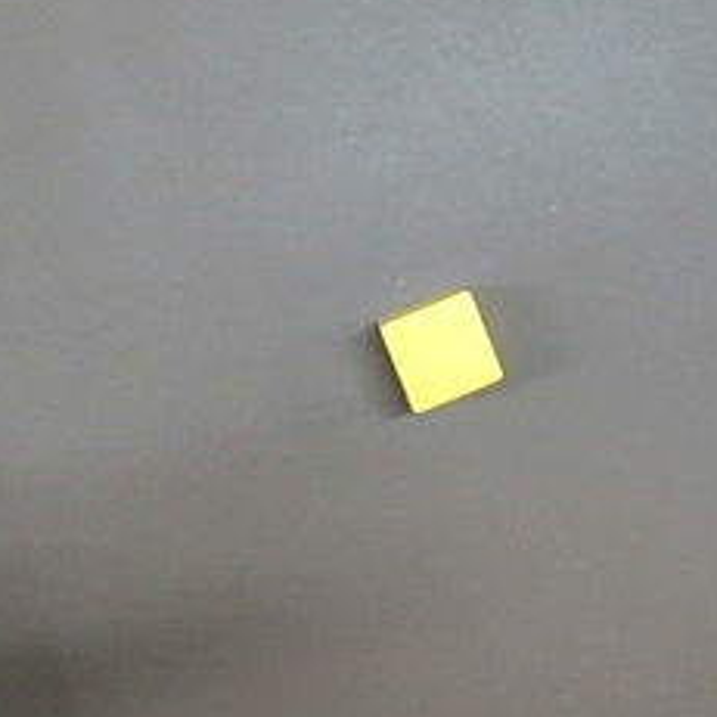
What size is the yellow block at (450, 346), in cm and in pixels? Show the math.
True size ≈ 5.2 cm
Opposite edges: (398, 368), (487, 332)
Size in pixels = √((487 - 398)² + (368 - 332)²) = 96 px
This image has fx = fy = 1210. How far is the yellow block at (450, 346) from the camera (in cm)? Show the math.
Depth = focal length · true size / size in pixels = 1210 · 5.2 / 96 = 65.5 cm
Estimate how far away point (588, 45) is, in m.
0.654
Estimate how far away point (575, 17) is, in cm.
65.2
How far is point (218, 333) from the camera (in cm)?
66.6
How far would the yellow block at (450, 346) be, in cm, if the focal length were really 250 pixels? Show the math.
Depth = focal length · true size / size in pixels = 250 · 5.2 / 96 = 13.5 cm
